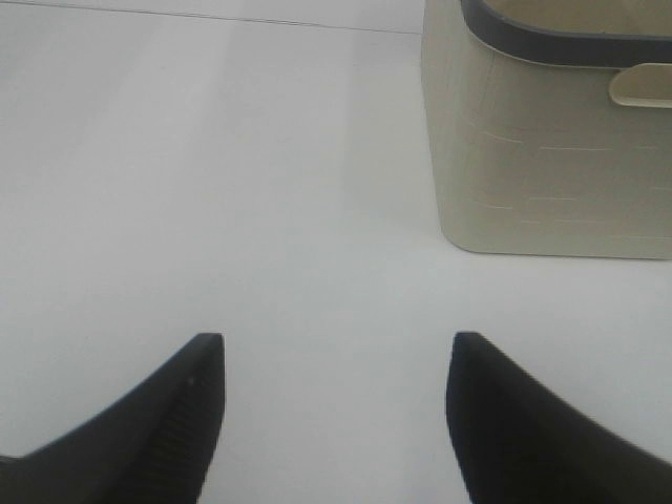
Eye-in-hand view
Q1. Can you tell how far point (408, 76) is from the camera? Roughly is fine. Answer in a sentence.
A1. It's 62 cm away.

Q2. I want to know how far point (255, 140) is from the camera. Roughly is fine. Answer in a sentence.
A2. It's about 55 cm away.

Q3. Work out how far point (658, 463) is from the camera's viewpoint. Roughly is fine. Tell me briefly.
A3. Around 7 cm.

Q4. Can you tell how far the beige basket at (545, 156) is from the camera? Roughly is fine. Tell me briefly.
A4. 36 cm from the camera.

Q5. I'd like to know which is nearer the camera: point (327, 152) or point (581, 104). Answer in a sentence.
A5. I'd say point (581, 104).

